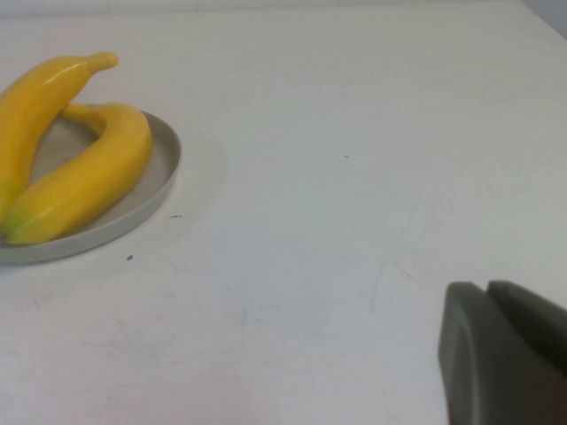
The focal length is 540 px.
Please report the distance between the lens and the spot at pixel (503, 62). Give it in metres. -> It's about 0.574 metres away.
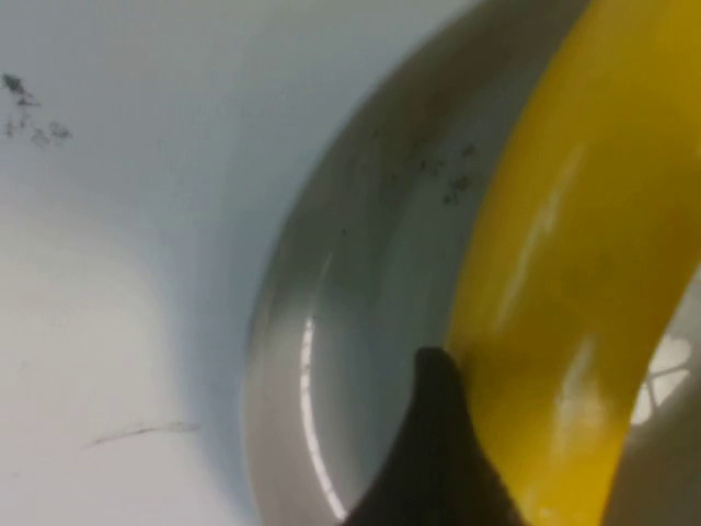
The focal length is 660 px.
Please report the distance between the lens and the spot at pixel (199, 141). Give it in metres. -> It's about 0.150 metres away.
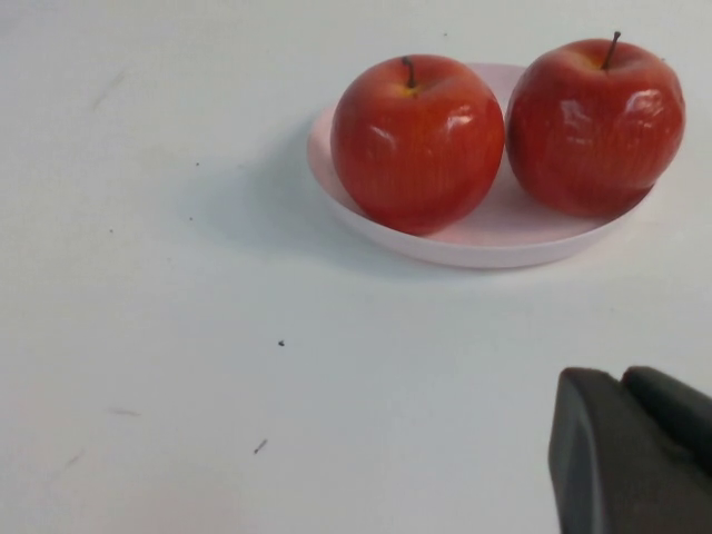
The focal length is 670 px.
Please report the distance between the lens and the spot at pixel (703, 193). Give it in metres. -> It's about 0.343 metres away.
